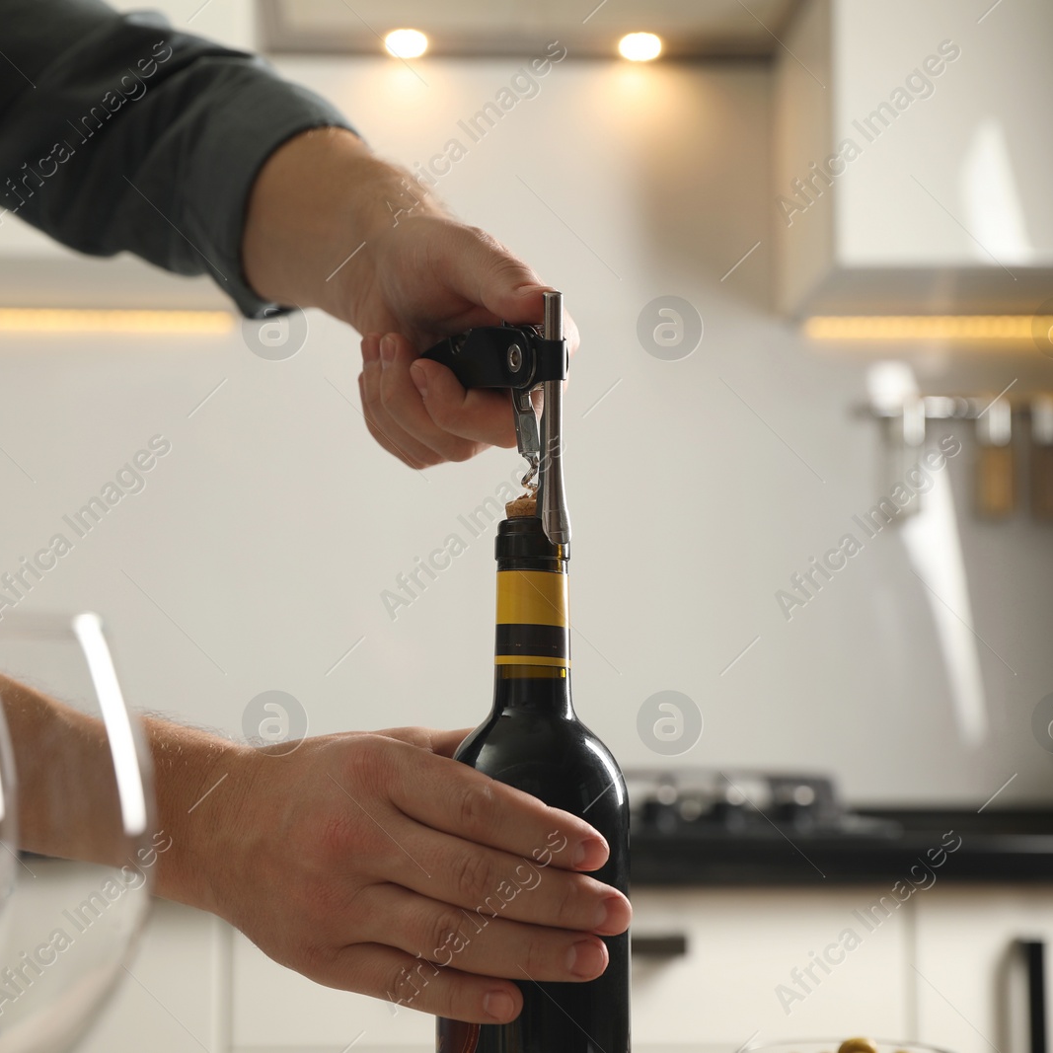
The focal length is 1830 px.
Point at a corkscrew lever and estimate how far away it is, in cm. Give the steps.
Pixel: (522, 376)
Edges: (500, 326), (569, 544)
Apparent size = sqrt((569 - 500)**2 + (544 - 326)**2) = 229 px
True size ~ 9.0 cm
Depth = focal length * true size / apparent size = 1830 * 9.0 / 229 = 71.9 cm
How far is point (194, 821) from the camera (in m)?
0.696
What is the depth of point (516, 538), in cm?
65.9
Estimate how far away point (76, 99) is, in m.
1.005
